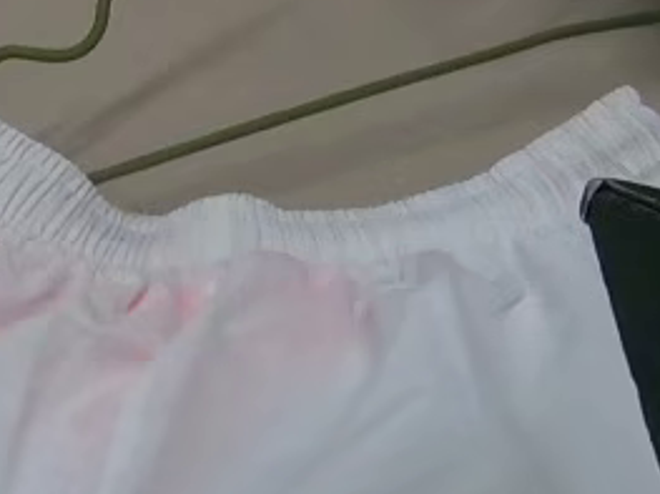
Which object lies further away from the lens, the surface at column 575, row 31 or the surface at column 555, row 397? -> surface at column 575, row 31
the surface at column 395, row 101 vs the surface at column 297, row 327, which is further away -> surface at column 395, row 101
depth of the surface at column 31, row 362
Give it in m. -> 0.237
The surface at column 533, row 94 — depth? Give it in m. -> 0.344
